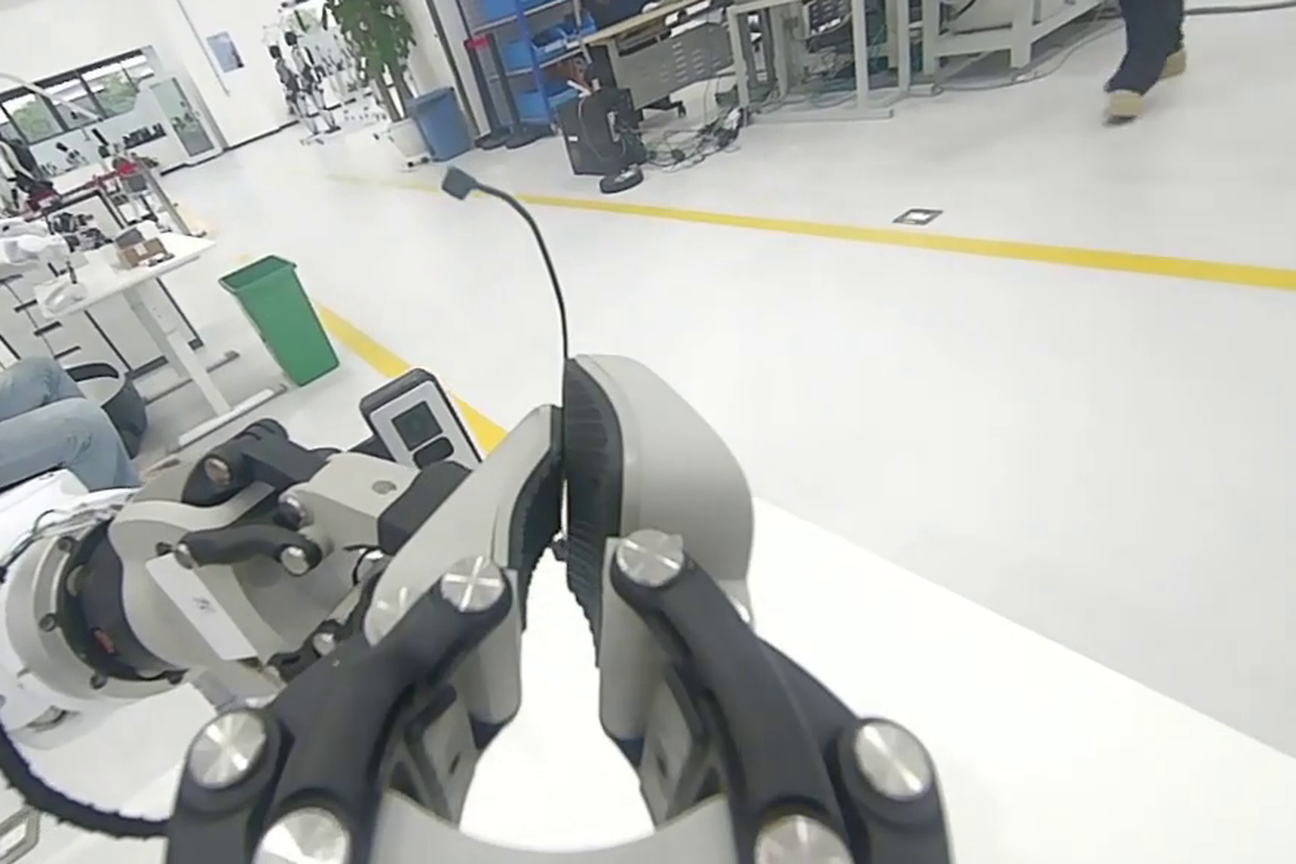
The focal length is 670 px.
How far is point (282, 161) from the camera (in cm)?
613.6
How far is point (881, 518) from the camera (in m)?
1.312
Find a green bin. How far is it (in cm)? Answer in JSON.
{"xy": [267, 288], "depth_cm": 245.5}
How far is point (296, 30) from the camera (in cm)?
589.6
